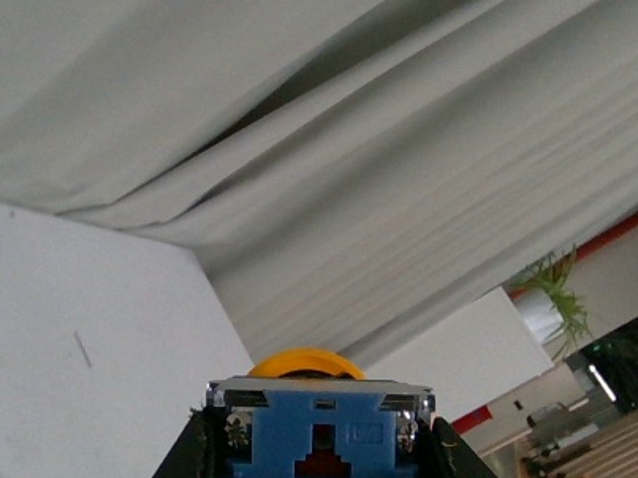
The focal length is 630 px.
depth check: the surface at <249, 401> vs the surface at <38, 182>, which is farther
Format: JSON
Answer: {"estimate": "surface at <38, 182>"}
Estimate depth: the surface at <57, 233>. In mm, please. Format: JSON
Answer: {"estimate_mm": 656}
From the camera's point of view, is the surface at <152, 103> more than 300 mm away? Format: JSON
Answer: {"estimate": true}
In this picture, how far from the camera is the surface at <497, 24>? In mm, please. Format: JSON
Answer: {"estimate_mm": 692}
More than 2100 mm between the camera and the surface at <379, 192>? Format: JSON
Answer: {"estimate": false}
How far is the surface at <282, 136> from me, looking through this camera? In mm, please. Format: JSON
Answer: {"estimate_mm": 706}
